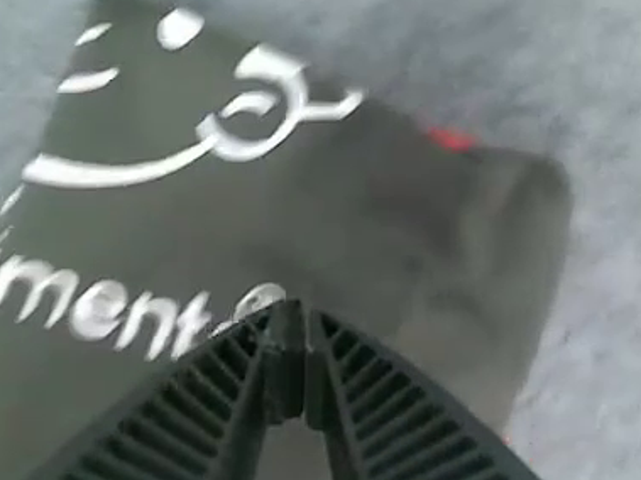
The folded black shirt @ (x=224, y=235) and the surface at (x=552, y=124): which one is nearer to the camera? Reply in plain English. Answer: The nearer one is the folded black shirt @ (x=224, y=235).
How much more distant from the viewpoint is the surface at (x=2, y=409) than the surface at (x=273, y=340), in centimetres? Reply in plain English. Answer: By about 7.2 centimetres.
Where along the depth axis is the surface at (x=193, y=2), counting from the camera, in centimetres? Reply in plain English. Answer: Approximately 22.8 centimetres.
